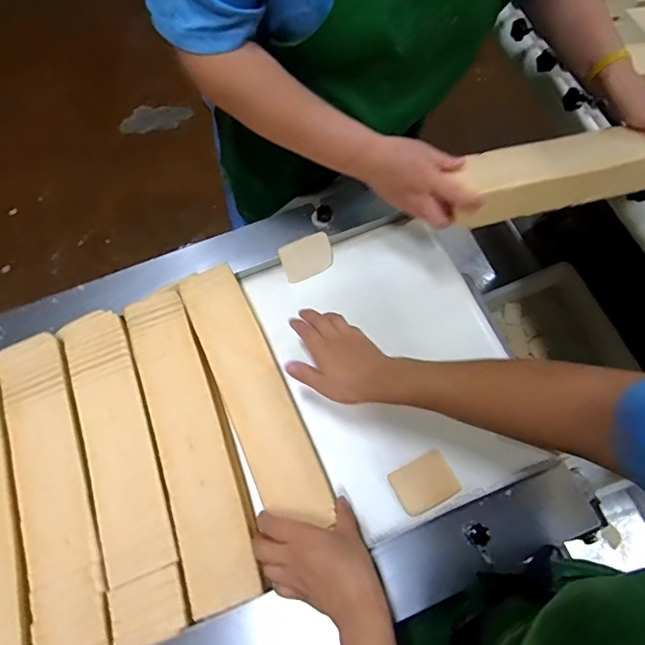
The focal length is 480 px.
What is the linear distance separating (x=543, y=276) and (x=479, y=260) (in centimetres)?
27.2

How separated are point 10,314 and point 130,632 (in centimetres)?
45.9

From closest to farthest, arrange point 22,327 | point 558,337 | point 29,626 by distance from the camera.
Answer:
point 29,626 < point 22,327 < point 558,337

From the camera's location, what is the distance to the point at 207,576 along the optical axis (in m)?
0.505

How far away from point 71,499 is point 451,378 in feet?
1.442

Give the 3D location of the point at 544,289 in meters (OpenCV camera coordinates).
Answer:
(0.714, -0.106, 1.539)

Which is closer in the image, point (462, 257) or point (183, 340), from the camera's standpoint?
point (183, 340)

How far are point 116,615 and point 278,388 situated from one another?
0.288 metres

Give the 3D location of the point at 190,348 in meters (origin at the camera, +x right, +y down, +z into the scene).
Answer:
(-0.167, 0.033, 0.606)

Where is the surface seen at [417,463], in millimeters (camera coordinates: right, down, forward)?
(118, 176, 595)

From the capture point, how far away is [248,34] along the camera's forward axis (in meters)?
0.516

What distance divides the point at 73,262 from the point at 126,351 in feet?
4.566

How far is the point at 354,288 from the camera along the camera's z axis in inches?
29.17

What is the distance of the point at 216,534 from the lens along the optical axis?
520 mm

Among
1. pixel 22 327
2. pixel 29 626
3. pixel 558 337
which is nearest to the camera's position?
pixel 29 626

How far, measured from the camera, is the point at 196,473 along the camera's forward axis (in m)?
0.546

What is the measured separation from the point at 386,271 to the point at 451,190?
7.05 inches

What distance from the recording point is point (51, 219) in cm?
185.0

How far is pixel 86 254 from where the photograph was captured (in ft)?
5.893

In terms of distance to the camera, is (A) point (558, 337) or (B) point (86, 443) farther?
(A) point (558, 337)

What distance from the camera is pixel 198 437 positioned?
0.561 m

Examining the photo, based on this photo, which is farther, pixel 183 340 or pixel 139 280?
pixel 139 280

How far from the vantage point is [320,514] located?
0.516 metres
